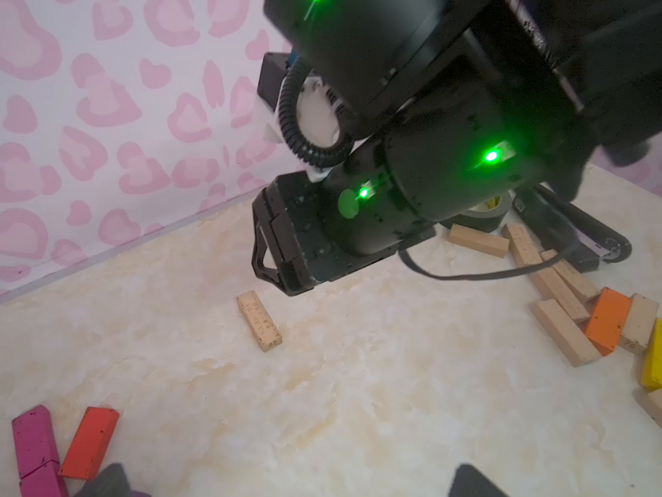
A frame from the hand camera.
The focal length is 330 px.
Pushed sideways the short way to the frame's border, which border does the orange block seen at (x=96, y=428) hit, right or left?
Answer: left
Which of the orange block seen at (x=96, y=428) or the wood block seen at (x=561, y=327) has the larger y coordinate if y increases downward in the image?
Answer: the orange block
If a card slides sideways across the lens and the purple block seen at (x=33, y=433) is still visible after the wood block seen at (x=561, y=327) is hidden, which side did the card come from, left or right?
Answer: right
